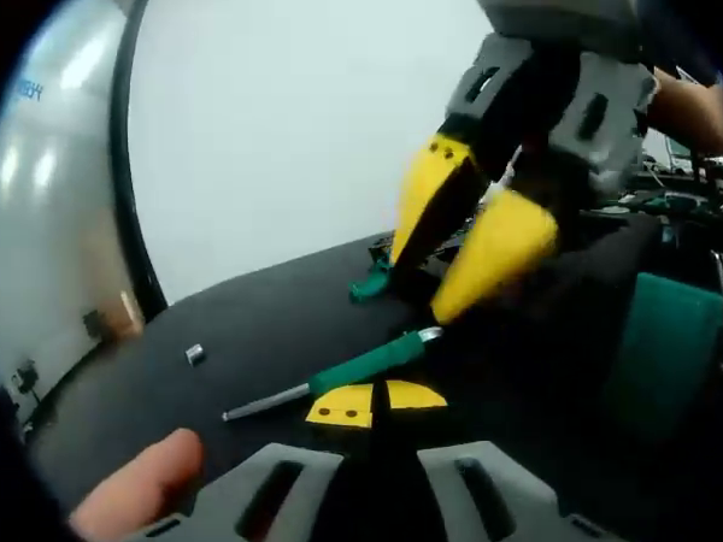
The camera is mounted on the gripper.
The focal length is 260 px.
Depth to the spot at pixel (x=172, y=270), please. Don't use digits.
fifty centimetres
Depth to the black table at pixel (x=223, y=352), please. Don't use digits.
twenty centimetres
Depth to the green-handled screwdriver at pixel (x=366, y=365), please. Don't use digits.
eleven centimetres
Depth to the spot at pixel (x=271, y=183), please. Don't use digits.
fifty-two centimetres
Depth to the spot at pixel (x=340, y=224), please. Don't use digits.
fifty-eight centimetres
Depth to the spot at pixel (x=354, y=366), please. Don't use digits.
eleven centimetres
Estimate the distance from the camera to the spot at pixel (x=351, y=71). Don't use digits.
forty-nine centimetres
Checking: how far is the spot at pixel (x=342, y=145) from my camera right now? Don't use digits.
fifty-three centimetres
